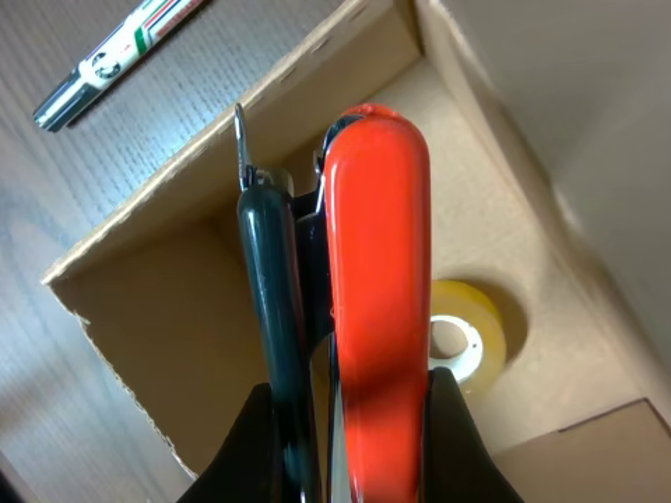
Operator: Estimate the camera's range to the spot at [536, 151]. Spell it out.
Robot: Seven inches.
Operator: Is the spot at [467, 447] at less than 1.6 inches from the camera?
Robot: No.
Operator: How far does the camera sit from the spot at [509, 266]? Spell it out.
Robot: Eight inches.
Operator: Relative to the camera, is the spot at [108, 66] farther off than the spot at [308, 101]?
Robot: Yes.
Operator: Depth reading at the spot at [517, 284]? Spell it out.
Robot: Eight inches.
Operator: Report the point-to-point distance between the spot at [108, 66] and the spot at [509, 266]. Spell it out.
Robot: Eight inches.
